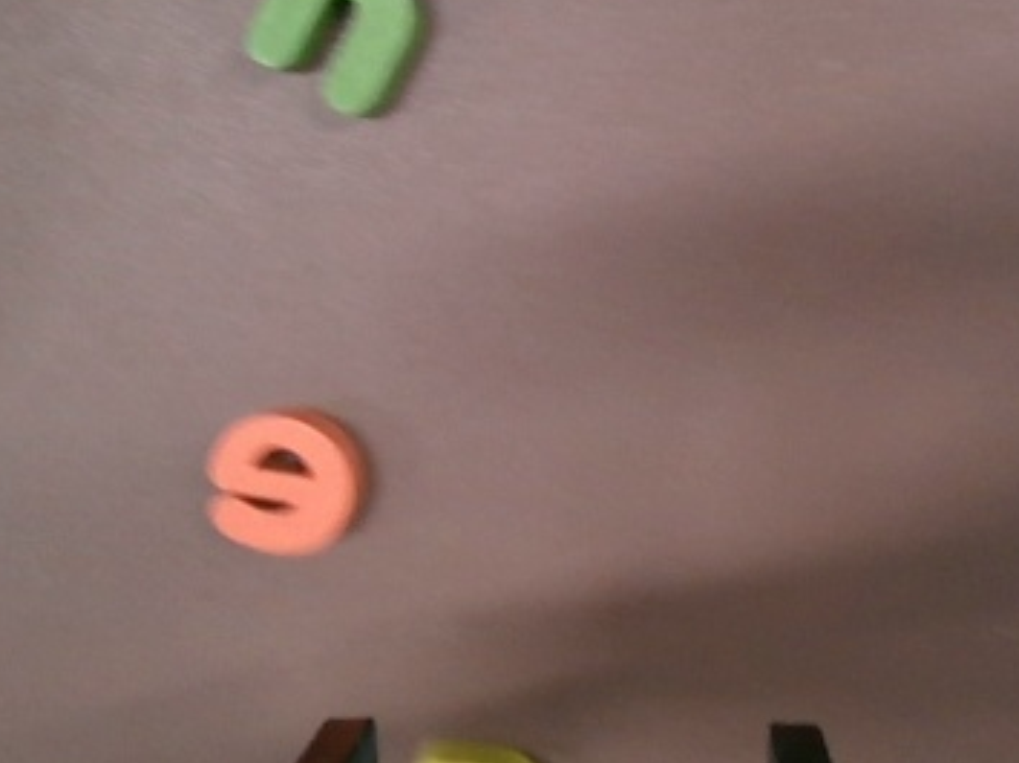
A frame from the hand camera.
Depth to the orange letter @ column 283, row 470, please.
A) 19.9 cm B) 10.1 cm C) 14.2 cm
A
The orange letter @ column 283, row 470 less wide than 1.6 cm?
A) Yes B) No
B
